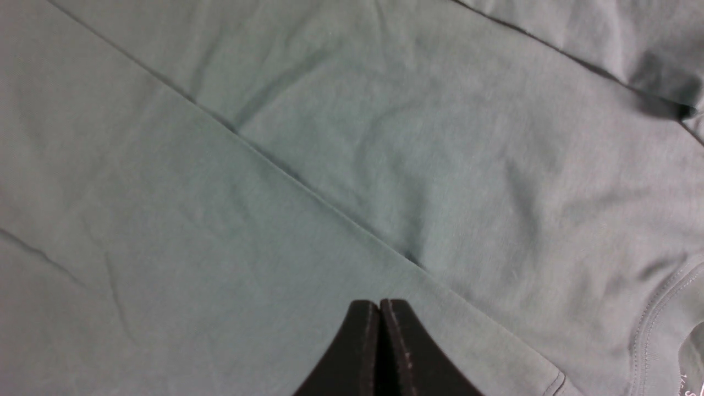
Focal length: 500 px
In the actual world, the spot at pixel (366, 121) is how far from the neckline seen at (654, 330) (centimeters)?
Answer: Best guess: 18.8 centimeters.
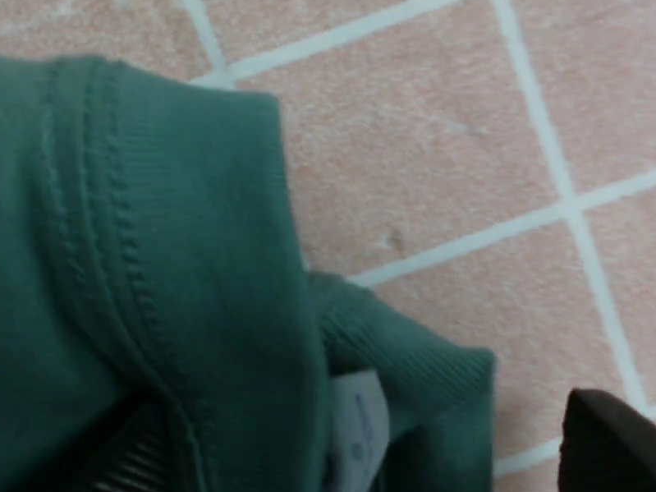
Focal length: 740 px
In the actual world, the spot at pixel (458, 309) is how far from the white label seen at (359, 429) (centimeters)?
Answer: Best guess: 3.2 centimeters.
